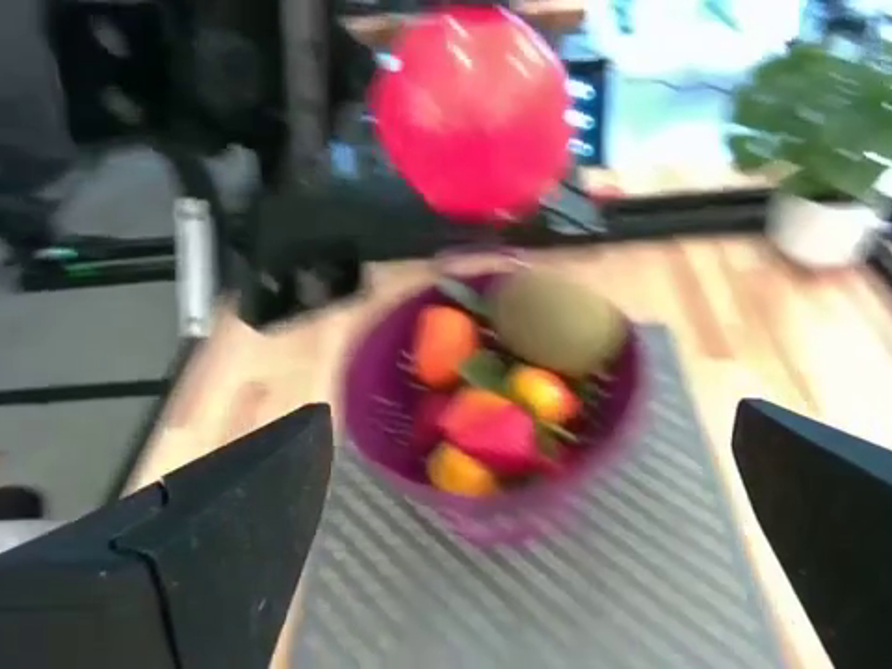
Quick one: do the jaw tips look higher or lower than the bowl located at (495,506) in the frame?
higher
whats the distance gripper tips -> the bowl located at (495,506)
0.143 meters
